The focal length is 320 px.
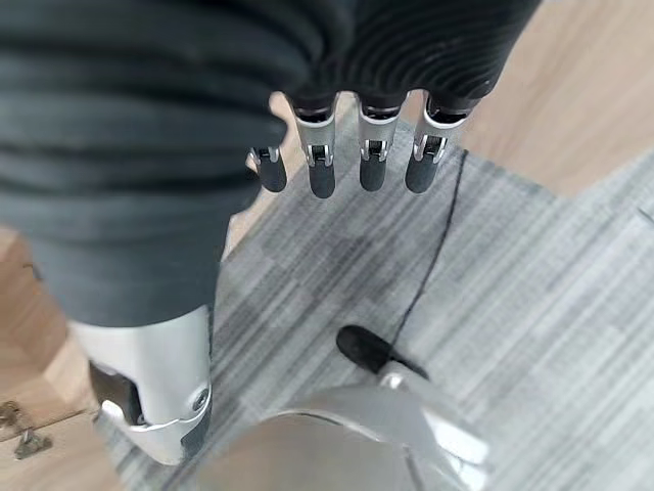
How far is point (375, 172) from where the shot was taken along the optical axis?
17.9 centimetres

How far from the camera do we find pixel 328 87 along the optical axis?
0.079 meters

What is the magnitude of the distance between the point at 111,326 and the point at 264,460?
13.5 centimetres

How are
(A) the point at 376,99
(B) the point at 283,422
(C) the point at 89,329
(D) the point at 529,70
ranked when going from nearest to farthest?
(C) the point at 89,329
(A) the point at 376,99
(B) the point at 283,422
(D) the point at 529,70

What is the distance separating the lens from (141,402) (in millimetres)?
74

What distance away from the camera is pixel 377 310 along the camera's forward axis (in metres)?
0.592

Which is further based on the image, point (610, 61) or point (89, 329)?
point (610, 61)

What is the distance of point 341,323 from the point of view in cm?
60.3

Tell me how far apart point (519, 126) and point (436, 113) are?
1.346ft

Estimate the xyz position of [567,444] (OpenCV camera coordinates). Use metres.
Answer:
(0.428, 0.306, 0.530)

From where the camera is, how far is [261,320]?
0.630m

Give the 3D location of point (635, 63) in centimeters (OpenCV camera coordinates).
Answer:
(28.3, -17.0, 27.2)

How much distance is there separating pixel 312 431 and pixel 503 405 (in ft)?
1.710

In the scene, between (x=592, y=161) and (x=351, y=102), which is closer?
(x=592, y=161)

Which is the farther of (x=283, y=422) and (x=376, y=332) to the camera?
(x=376, y=332)

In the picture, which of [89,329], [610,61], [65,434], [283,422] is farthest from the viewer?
[65,434]

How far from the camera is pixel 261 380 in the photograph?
62.5 centimetres

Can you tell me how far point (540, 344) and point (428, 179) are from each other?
0.533 metres

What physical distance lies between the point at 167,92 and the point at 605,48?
15.71 inches

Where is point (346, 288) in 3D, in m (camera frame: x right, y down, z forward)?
(0.069, 0.054, 0.603)

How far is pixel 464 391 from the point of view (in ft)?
1.841

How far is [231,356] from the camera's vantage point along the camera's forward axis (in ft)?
2.090

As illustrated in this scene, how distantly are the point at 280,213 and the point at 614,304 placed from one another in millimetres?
594
